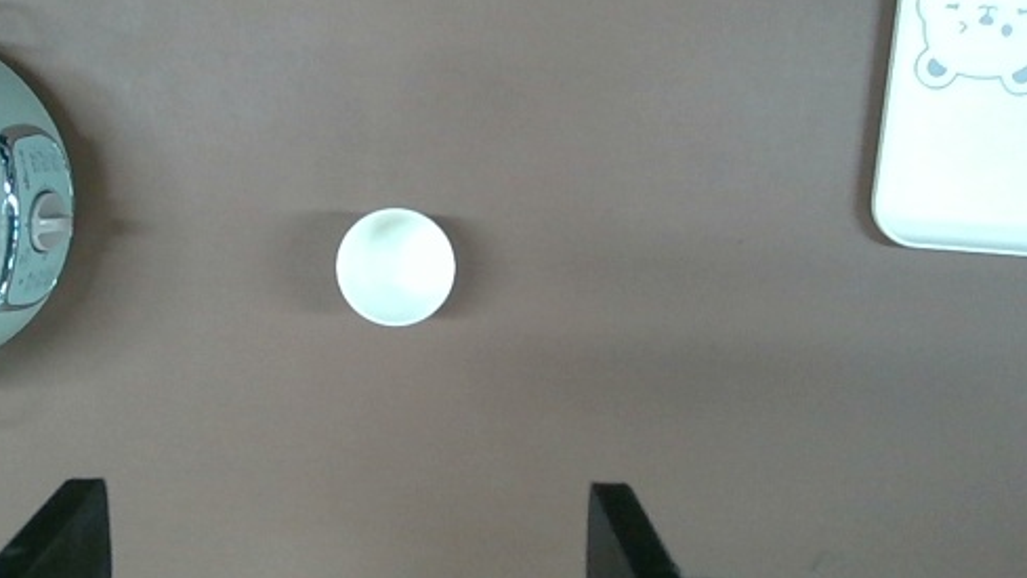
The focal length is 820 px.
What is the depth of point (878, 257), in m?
0.607
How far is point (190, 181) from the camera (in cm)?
61.5
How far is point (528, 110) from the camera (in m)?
0.605
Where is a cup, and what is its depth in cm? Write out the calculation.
Location: (395, 257)
Opposite edges: (337, 266), (454, 266)
Size in pixels = 454 − 337 = 117 px
True size ≈ 7.7 cm
Depth = focal length × true size / size in pixels = 820 × 7.7 / 117 = 54.0 cm
